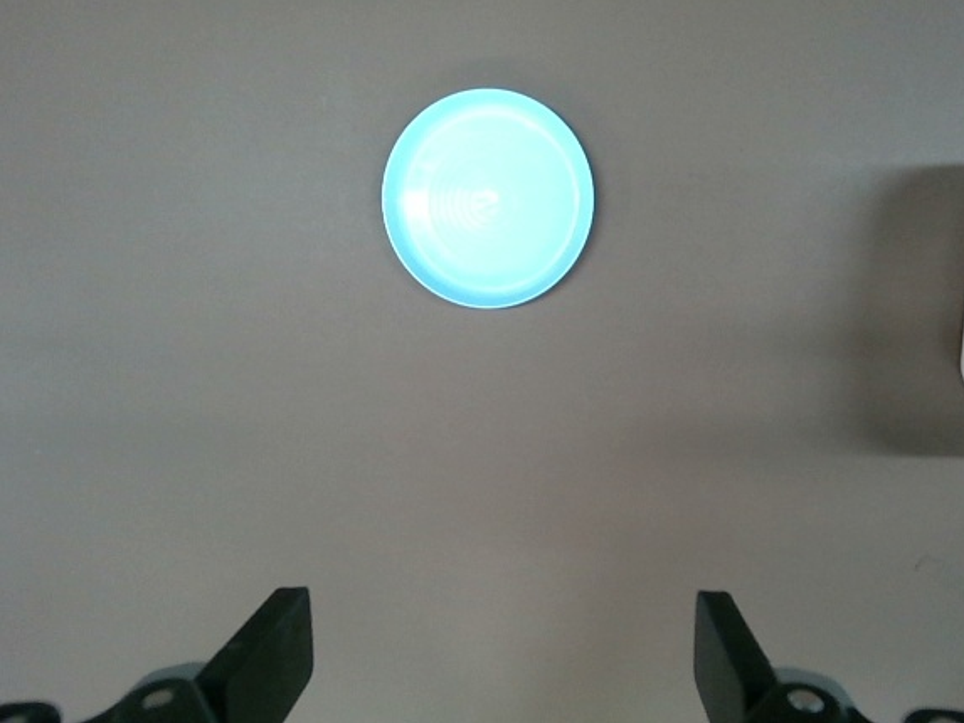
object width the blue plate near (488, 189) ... 0.184 metres
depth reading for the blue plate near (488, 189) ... 0.572 metres
